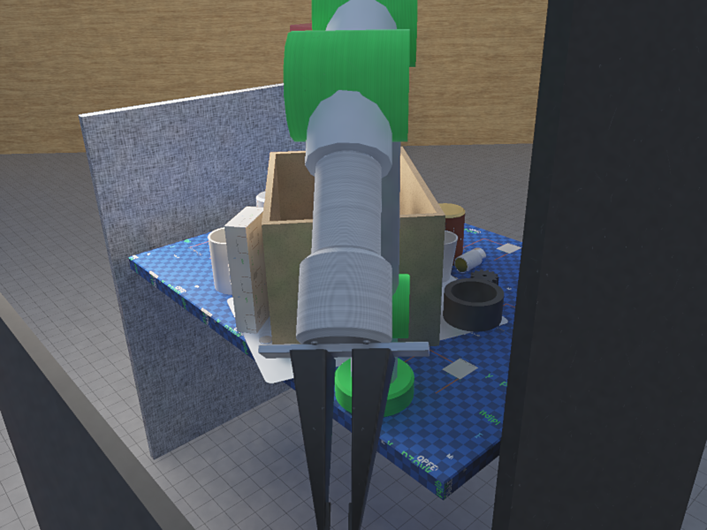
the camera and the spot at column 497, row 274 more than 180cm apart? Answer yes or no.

No

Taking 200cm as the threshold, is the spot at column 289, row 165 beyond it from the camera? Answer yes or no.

No

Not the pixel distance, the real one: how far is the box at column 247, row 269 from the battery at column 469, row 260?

45.1cm

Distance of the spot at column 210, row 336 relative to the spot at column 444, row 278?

72.1cm

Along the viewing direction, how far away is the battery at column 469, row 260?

118.9cm

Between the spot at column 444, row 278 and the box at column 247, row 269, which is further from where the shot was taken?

The spot at column 444, row 278

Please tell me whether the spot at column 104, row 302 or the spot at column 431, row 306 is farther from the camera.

The spot at column 104, row 302

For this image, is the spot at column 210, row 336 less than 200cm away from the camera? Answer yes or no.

Yes

